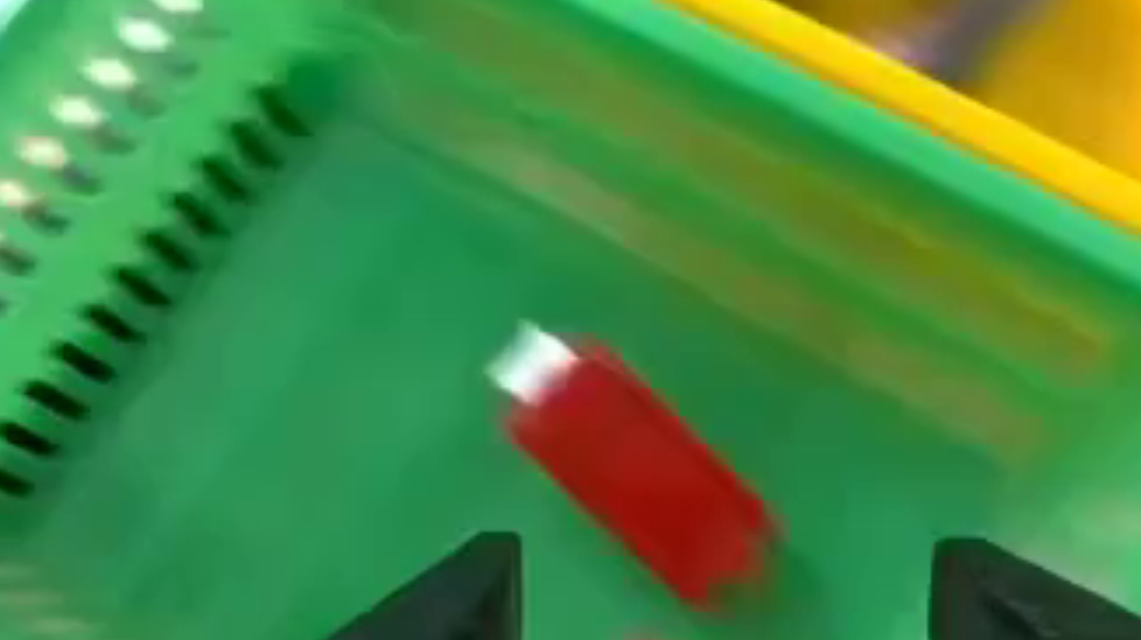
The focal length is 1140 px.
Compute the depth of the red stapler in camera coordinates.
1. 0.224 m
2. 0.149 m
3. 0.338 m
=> 2
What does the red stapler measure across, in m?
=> 0.018 m.
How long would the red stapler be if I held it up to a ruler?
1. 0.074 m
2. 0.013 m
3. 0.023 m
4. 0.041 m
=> 4
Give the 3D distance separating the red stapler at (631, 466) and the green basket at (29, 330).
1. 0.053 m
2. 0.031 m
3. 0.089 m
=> 3
